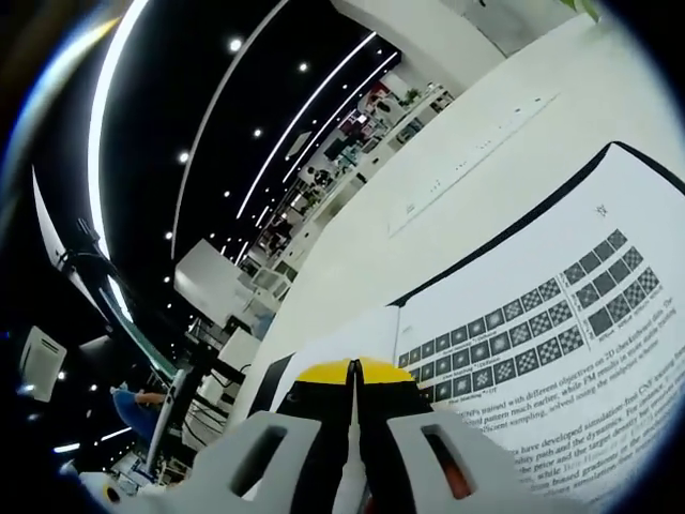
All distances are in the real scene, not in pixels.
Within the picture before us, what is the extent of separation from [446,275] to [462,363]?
0.235 ft

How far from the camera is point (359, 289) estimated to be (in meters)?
0.26

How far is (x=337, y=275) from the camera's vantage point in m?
0.37

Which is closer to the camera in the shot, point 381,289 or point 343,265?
point 381,289

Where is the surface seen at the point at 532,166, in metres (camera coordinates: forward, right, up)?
(0.124, 0.144, 0.076)

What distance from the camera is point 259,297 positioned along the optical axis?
3.31 metres

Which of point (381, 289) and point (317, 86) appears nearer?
point (381, 289)

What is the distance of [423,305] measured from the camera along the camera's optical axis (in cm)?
13.9

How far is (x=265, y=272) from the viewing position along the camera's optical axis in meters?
3.08

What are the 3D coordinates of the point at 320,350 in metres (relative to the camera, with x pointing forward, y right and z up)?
(0.228, -0.032, -0.095)

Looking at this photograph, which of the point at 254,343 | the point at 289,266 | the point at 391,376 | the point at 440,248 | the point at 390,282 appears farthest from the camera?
the point at 289,266

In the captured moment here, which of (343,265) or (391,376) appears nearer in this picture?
(391,376)

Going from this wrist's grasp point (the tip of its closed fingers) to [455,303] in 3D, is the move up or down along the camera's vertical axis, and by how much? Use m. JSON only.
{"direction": "up", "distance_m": 0.039}

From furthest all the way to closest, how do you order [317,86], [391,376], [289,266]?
[317,86] → [289,266] → [391,376]

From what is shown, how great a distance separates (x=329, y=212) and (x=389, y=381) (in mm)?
2911

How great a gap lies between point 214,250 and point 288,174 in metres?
2.66

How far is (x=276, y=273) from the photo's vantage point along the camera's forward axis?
10.000ft

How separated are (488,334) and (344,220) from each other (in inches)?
26.03

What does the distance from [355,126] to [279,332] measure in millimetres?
4909

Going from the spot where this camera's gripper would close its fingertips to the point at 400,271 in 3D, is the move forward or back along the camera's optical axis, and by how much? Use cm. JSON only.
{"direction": "forward", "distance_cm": 8.3}

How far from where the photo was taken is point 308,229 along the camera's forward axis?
8.746ft

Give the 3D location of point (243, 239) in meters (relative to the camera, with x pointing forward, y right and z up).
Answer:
(5.173, -2.670, 0.574)

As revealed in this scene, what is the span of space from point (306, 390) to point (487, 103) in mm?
510

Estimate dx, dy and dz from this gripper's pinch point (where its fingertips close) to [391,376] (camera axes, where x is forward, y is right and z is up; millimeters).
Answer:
(-37, 13, 13)

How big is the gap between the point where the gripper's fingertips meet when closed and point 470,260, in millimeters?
97

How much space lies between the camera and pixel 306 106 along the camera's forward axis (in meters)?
4.00

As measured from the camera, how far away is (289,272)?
3114 millimetres
